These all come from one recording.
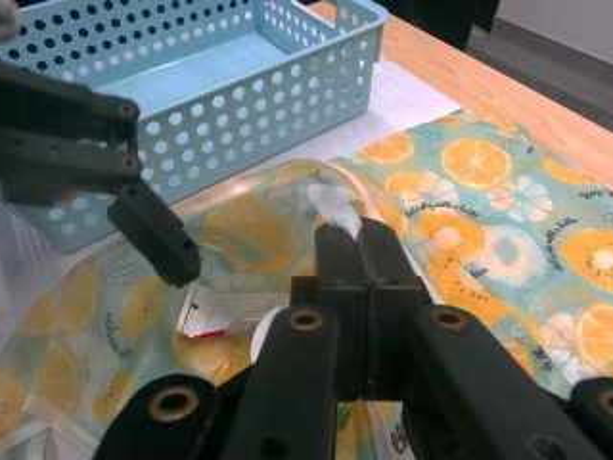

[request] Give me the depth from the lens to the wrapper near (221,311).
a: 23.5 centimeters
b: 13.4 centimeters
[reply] a
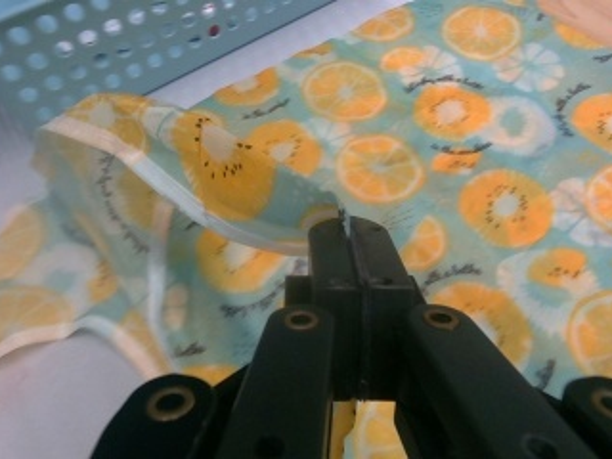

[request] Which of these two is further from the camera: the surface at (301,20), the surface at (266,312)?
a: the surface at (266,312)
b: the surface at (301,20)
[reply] b
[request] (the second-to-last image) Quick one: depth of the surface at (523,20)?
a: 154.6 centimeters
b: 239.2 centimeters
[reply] a
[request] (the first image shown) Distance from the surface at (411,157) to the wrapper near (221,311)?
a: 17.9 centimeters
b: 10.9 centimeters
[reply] a
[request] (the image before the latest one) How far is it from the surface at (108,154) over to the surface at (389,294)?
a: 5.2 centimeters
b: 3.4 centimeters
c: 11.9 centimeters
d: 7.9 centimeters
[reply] c
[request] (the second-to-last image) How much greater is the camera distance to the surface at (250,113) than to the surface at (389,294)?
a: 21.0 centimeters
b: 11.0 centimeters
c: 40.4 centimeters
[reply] a
